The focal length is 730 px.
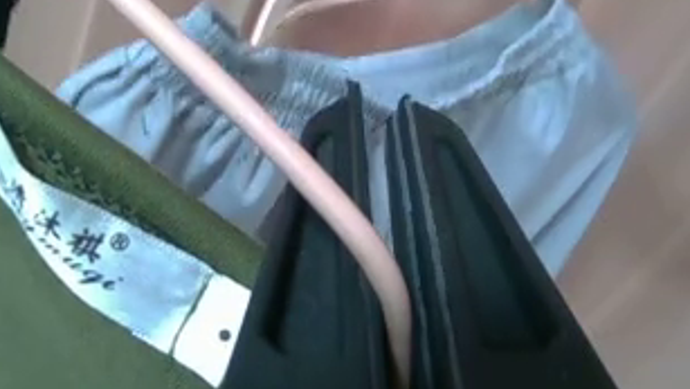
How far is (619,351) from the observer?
2.370 ft

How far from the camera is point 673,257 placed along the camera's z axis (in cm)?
64.4

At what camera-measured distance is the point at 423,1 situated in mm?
625

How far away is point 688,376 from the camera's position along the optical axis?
2.288 ft

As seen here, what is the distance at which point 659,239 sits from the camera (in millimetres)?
640

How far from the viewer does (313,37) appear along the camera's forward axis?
70.0 centimetres
